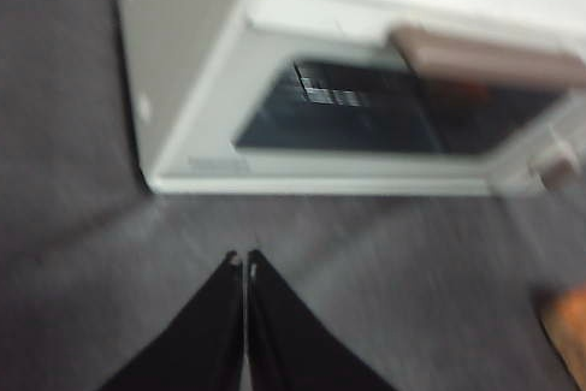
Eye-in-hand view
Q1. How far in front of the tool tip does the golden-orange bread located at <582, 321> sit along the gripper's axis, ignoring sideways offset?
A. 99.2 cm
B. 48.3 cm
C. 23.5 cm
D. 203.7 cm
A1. C

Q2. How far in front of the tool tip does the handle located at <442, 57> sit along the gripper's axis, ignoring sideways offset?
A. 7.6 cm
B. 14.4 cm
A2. B

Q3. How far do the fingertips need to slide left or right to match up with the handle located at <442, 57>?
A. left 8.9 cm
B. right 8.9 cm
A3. B

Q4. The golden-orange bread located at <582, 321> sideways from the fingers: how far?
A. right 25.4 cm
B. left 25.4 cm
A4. A

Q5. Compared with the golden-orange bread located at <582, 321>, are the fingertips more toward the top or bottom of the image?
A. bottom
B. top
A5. B

